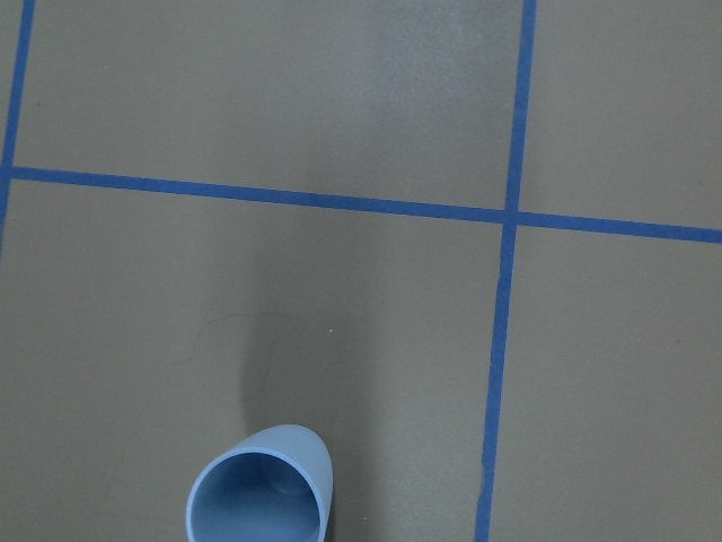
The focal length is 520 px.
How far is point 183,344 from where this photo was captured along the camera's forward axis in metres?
0.405

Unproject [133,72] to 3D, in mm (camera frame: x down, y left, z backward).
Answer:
(-158, 184, -419)

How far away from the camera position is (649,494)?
0.360m

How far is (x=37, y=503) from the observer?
413 millimetres

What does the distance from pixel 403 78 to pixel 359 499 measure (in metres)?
0.316

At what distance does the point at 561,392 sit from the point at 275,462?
8.36 inches

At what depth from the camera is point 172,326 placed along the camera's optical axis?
406 mm

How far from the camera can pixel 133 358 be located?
16.10 inches

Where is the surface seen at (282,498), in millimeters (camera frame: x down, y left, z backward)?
(164, 56, -373)

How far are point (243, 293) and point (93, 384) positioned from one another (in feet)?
0.467

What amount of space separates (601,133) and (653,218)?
7.0 centimetres

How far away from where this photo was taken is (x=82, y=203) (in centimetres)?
41.9

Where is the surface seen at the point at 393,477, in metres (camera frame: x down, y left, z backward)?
(0.153, -0.023, -0.382)

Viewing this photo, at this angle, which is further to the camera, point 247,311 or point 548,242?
point 247,311

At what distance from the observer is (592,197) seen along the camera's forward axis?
1.223 ft

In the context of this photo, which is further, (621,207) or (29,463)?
(29,463)

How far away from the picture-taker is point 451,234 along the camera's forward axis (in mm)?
384

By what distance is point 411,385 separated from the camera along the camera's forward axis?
383mm

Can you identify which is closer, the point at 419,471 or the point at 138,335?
the point at 419,471

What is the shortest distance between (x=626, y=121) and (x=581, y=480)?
10.12 inches

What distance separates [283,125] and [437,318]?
0.618ft
